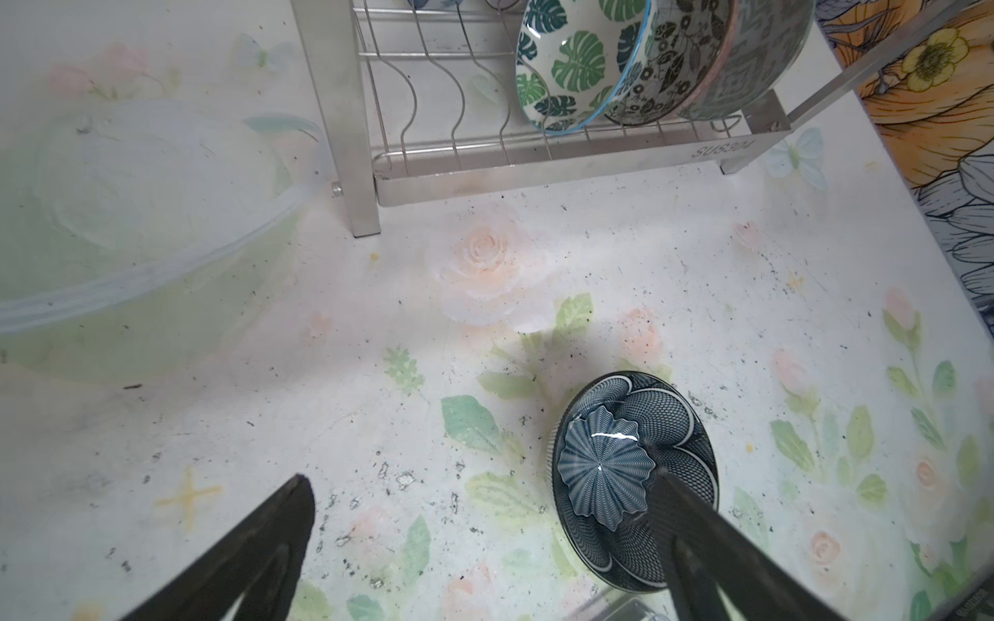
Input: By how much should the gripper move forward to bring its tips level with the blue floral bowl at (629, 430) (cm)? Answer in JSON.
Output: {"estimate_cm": 12.8}
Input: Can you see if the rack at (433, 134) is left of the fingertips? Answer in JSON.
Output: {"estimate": true}
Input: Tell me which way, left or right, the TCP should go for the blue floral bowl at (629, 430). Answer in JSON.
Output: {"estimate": "right"}
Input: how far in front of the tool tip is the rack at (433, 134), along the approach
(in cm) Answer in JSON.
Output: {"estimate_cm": 27.6}
